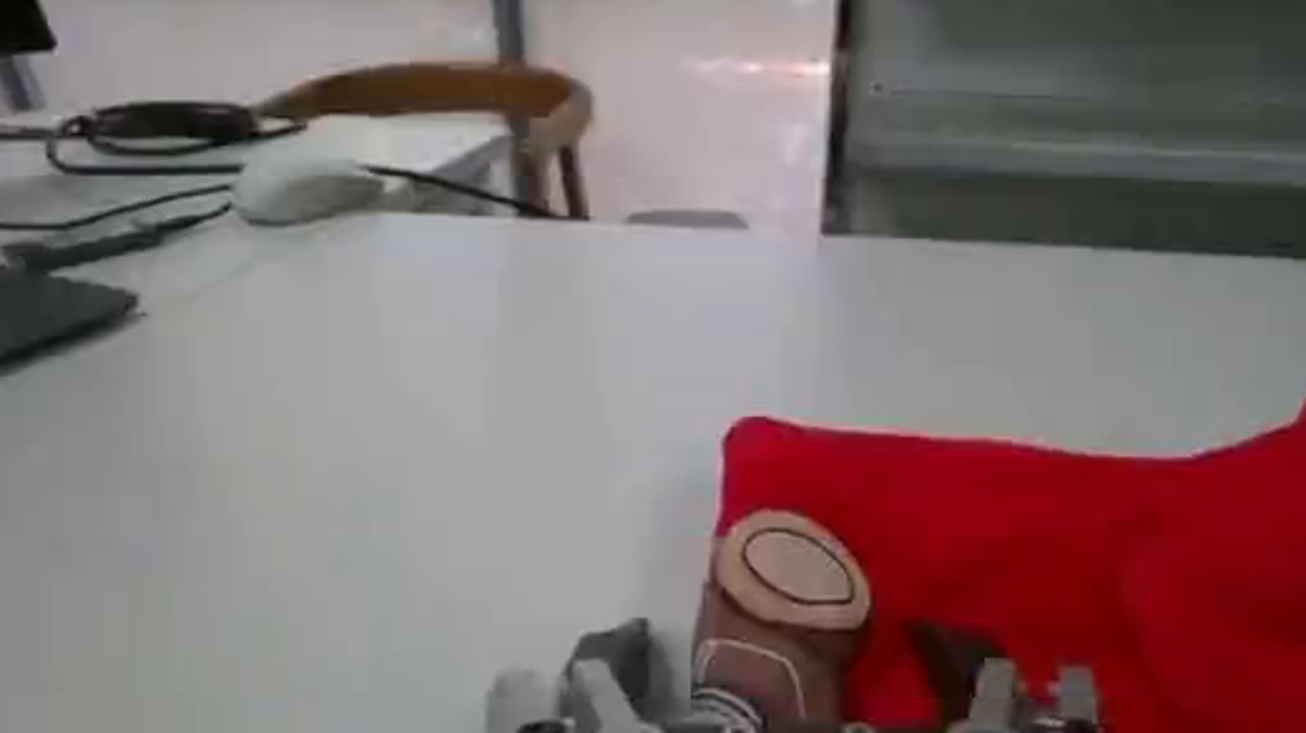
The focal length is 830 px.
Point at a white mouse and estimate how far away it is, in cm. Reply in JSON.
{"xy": [292, 192], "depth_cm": 58.1}
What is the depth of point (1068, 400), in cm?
36.6
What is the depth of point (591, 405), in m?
0.355
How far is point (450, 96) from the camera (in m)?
1.626
